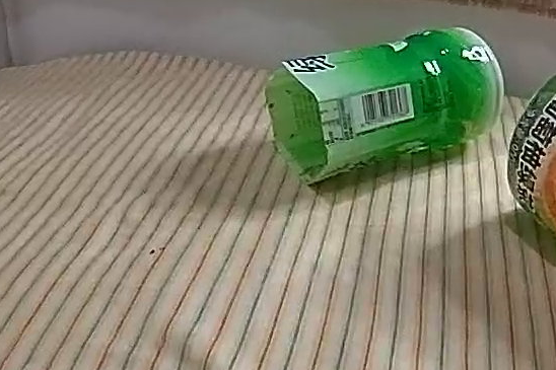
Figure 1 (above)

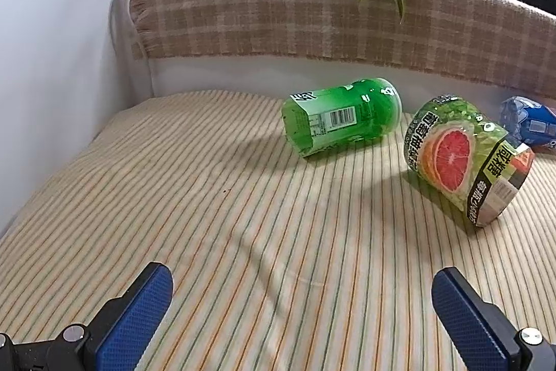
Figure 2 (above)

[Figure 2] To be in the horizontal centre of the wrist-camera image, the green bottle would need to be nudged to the left.
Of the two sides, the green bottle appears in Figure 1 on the right.
